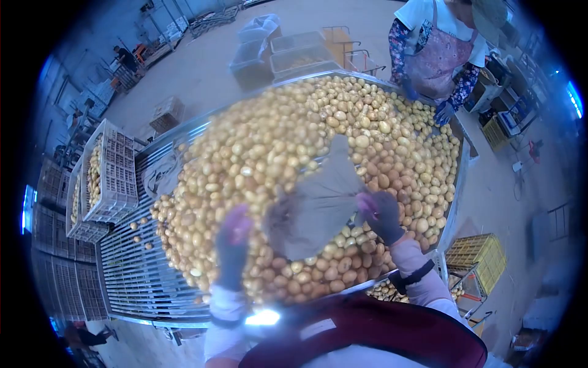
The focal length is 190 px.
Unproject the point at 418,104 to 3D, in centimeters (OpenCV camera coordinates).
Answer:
(58.2, -42.9, 75.8)

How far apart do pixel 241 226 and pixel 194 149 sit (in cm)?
58.8

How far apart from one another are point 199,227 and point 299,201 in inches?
14.15

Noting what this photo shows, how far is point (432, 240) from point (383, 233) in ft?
1.047

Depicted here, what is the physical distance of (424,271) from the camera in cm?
33.4

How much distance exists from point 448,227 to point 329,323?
1.798 feet

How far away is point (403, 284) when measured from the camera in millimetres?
374

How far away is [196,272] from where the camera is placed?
57.1 cm

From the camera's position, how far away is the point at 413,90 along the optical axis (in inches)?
29.39

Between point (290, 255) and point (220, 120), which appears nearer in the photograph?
point (290, 255)

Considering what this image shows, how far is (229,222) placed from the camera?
328 millimetres

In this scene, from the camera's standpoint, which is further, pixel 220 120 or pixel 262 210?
pixel 220 120

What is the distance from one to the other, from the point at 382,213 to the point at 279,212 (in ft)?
1.062

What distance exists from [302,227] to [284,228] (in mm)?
58

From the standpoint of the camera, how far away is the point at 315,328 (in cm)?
26.4

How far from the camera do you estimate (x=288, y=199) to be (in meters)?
0.630

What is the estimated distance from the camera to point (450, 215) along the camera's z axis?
0.538 meters

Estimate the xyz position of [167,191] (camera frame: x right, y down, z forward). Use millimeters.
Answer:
(-638, 14, 706)

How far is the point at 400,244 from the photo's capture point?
37.6 cm

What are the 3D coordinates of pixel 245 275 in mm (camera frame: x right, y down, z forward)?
(-190, 280, 543)
